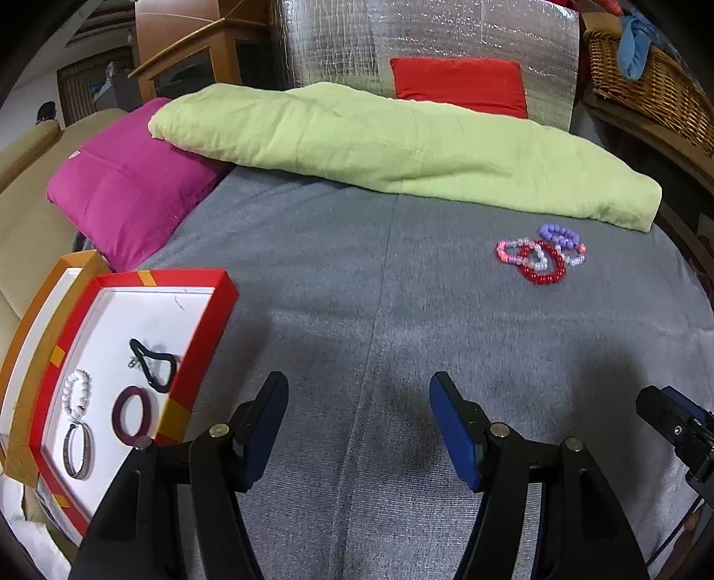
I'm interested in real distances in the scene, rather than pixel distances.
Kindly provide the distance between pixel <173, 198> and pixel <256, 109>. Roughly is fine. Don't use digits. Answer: One hundred eighty-one millimetres
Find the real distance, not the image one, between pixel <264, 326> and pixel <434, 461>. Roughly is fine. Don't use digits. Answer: One hundred fifty-six millimetres
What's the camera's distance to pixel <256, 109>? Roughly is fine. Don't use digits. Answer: Two hundred eighty-one millimetres
